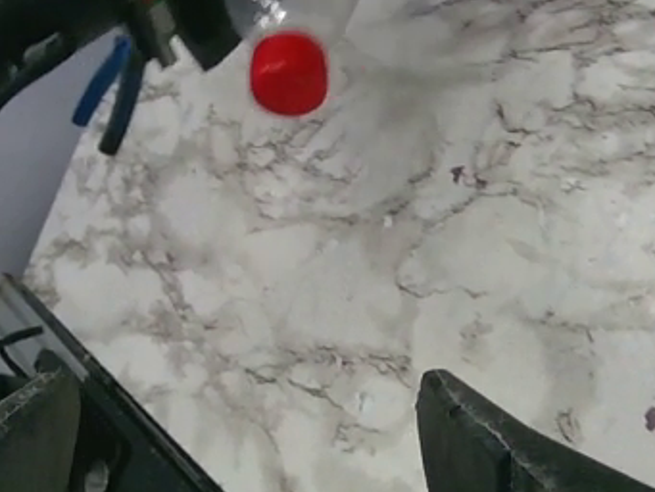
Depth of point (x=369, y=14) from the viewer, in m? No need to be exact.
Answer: 0.47 meters
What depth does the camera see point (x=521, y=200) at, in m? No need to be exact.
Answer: 0.34 meters
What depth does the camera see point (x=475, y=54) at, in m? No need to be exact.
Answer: 0.39 meters
